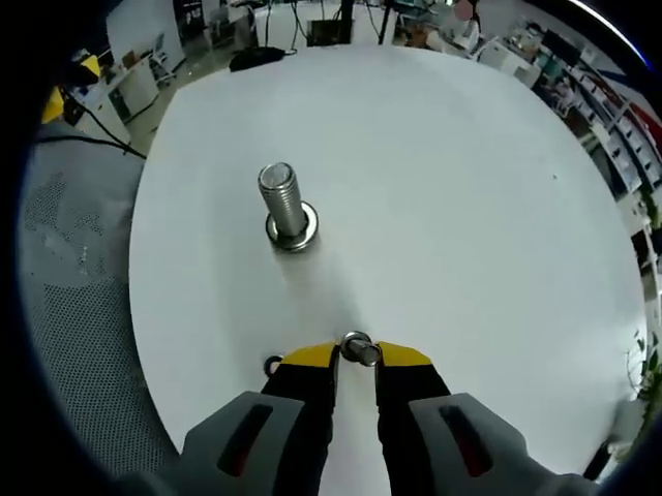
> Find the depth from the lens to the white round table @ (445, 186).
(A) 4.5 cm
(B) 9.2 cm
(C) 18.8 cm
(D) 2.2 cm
C
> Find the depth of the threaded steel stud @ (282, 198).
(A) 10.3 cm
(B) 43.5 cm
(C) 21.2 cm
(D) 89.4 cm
A
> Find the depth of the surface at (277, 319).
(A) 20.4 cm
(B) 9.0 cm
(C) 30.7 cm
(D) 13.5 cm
D
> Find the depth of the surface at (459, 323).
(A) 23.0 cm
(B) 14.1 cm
B
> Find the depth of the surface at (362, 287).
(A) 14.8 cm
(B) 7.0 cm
A
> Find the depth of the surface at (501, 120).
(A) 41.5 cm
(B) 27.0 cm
B
